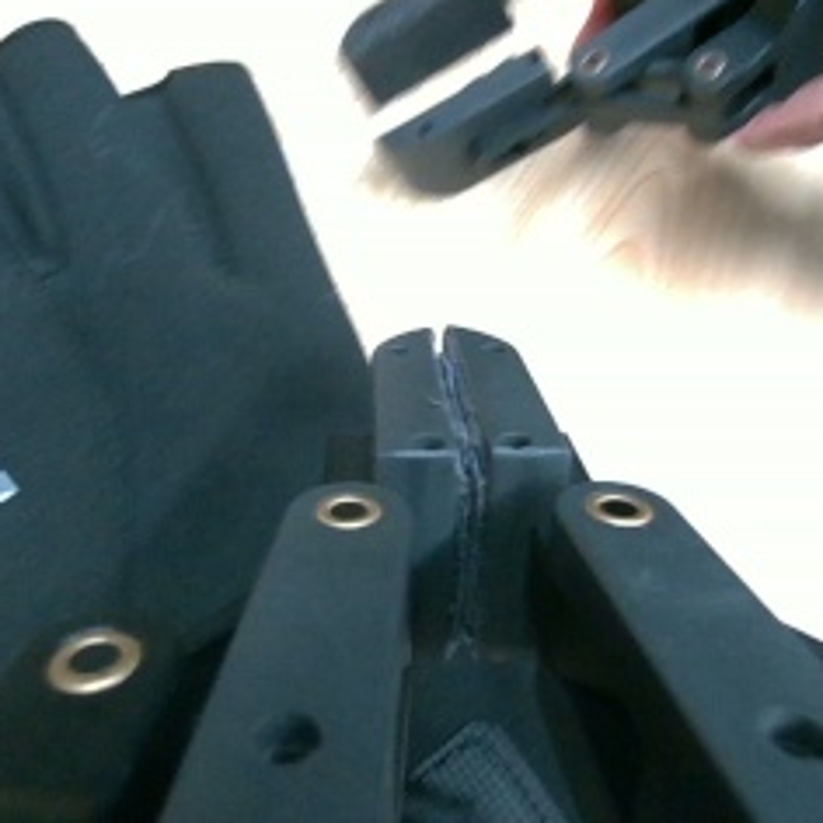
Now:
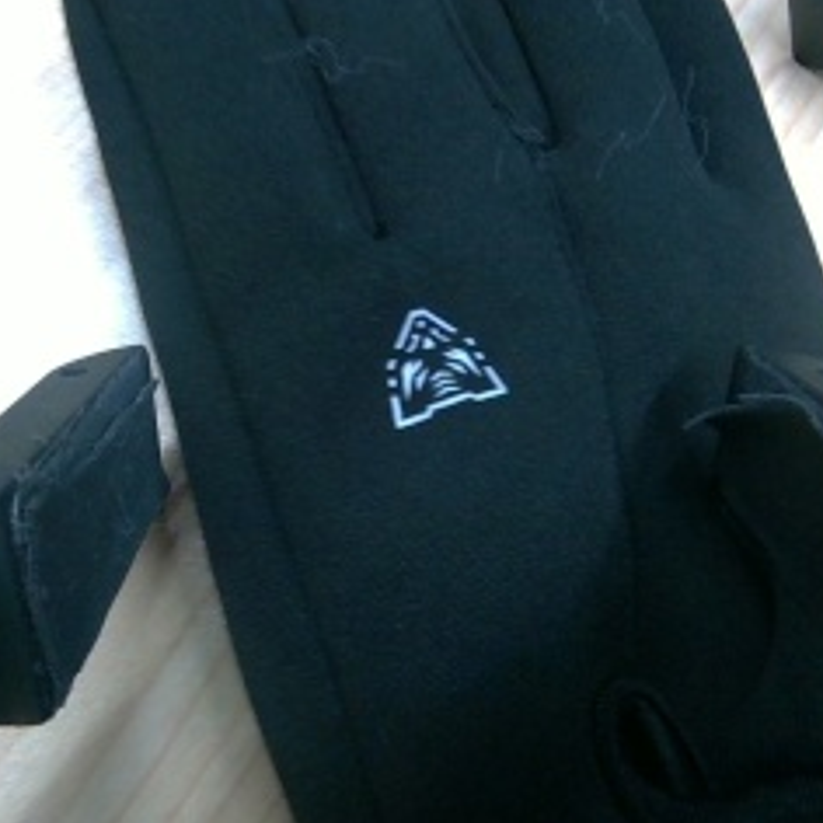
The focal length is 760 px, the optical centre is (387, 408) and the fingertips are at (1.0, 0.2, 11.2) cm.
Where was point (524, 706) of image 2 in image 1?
[102, 771]
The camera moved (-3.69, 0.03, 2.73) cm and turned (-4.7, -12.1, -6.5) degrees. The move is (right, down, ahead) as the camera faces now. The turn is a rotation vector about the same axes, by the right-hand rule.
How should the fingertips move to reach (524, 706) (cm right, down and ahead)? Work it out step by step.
In image 1: (102, 771)
Lens distortion: small
Corrected for the turn = (102, 771) rotated by (4.7, 12.1, 6.5) degrees = (248, 657)
Parallax in x = 248 - 524 = -276 px
Pixels from centre = 248 - 387 = -139 px
Depth = (focal length × move right - pixels from centre × move ahead) / parallax = (760 × (-3.69) - (-139) × 2.73) / (-276) = (-2804.4 - (-379.47)) / (-276) = -2424.93 / (-276) = 8.8 cm
Right of the camera = (x - centre x) × depth / focal length = (524 - 387) × 8.8 / 760 = 1.6 cm
Down from the camera = (y - centre y) × depth / focal length = (706 - 408) × 8.8 / 760 = 3.5 cm
Offset = (right, down, depth) - fingertips = (1.6, 3.5, 8.8) - (1.0, 0.2, 11.2) = (0.6, 3.3, -2.4) cm
Would closing now pinch that exact spot? no
